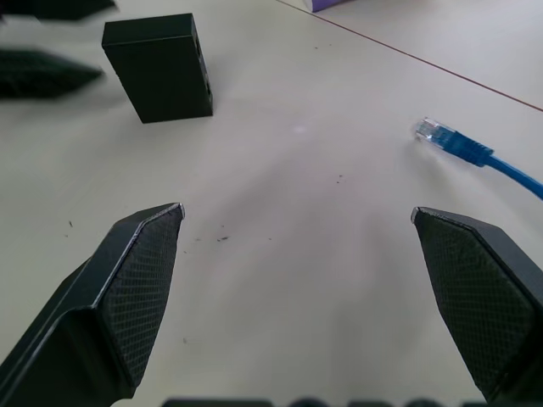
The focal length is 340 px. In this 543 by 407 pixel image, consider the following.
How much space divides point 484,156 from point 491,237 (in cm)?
9.7

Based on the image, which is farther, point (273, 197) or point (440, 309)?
point (273, 197)

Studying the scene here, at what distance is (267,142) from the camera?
0.184 m

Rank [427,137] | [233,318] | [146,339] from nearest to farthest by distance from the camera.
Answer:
[146,339], [233,318], [427,137]

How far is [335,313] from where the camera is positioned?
124mm

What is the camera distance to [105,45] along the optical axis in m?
0.161

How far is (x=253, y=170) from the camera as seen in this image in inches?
6.82

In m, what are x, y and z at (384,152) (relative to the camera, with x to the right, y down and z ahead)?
(0.061, -0.027, 0.174)

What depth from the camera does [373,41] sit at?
23.4cm

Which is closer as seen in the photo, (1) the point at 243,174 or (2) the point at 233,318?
(2) the point at 233,318

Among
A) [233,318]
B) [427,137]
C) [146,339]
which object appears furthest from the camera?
[427,137]

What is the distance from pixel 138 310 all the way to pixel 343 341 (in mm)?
76

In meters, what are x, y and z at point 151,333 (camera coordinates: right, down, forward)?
(-0.026, 0.029, 0.075)

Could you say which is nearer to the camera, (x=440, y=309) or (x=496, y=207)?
(x=440, y=309)

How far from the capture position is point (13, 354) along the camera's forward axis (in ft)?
0.168

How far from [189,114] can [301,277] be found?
119 mm

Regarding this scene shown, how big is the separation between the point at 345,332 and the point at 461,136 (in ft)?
0.347

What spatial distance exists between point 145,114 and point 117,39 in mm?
43

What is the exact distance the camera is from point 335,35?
239mm

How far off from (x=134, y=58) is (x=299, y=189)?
10.6 centimetres

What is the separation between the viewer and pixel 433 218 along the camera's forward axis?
3.68 inches

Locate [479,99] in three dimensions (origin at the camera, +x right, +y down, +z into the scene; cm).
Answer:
(12.4, -6.0, 19.4)

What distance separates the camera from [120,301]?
2.51 inches
